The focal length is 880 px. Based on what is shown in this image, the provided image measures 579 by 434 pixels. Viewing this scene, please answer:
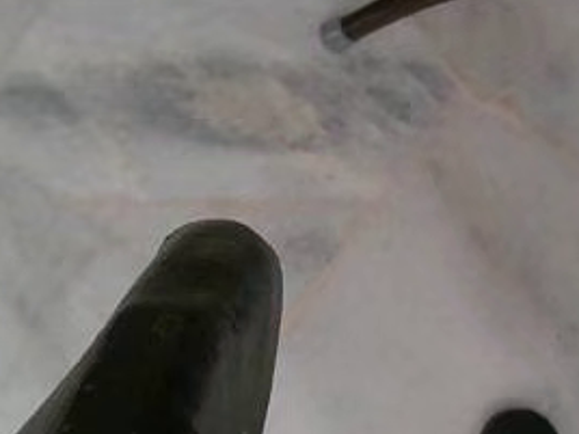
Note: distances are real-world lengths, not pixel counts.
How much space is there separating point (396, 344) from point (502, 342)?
0.263 feet

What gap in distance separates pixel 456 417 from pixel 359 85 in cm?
27.0

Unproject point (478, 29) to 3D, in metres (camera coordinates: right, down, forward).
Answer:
(0.152, -0.151, 0.694)

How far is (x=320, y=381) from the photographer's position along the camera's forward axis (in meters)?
0.67

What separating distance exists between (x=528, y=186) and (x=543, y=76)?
0.09 meters

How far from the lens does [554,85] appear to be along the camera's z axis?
2.217 feet

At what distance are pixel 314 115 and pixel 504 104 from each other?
0.495 feet

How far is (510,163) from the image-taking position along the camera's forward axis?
0.67m

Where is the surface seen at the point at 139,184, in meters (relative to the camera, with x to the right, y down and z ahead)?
(-0.116, -0.025, 0.719)

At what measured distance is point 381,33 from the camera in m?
0.71

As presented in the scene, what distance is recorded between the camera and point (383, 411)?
2.146 ft

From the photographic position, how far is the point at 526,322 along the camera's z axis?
648mm

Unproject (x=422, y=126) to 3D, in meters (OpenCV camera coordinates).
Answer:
(0.106, -0.071, 0.687)

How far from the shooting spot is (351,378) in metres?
0.66

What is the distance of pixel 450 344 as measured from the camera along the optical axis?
0.66 metres

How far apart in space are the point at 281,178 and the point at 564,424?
0.29 metres

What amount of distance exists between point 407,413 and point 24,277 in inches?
12.47

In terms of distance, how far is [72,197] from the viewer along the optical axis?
72.7cm
